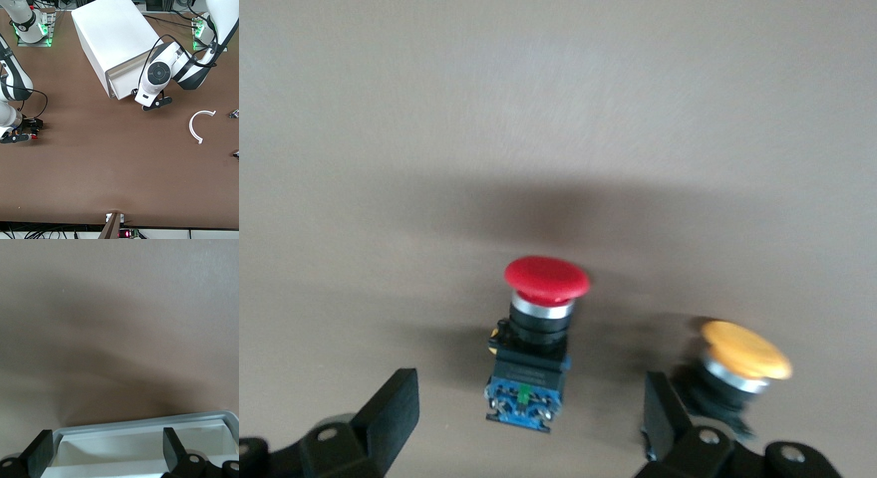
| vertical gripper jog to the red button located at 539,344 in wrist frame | 10 millimetres up |
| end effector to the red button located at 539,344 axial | 16 millimetres |
